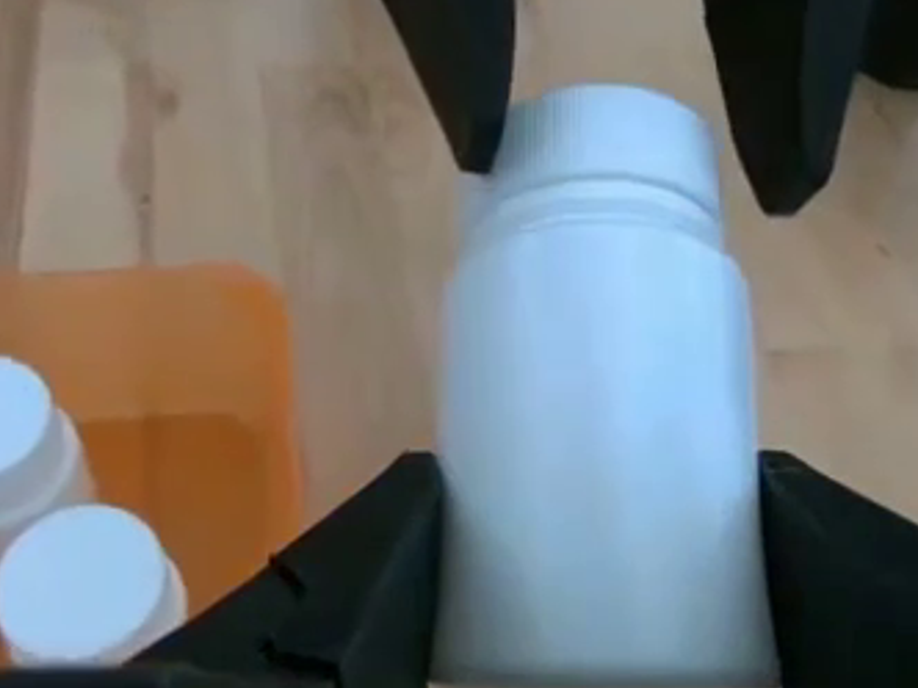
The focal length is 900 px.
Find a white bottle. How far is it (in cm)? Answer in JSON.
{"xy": [604, 589], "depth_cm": 9.4}
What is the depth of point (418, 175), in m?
0.423
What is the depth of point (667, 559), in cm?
9.6
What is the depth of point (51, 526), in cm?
21.7
